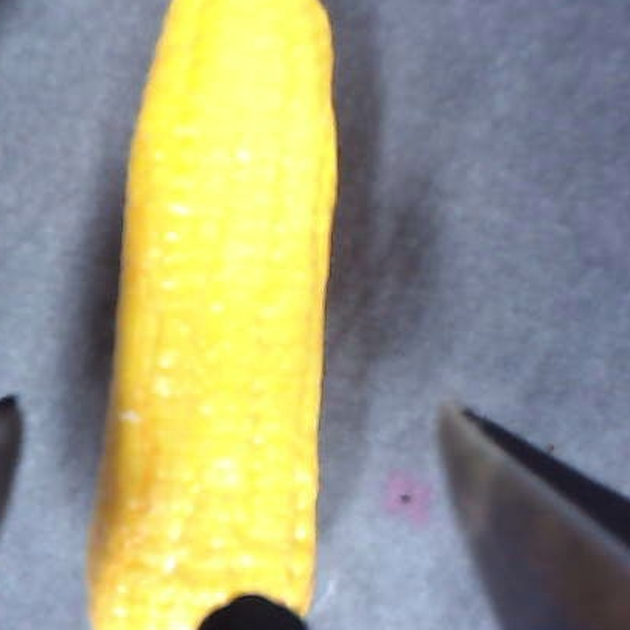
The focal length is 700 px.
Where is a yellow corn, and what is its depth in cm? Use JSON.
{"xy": [207, 483], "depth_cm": 11.5}
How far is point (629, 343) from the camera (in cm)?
14.9
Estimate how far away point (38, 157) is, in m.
0.150
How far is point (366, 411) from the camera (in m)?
0.151
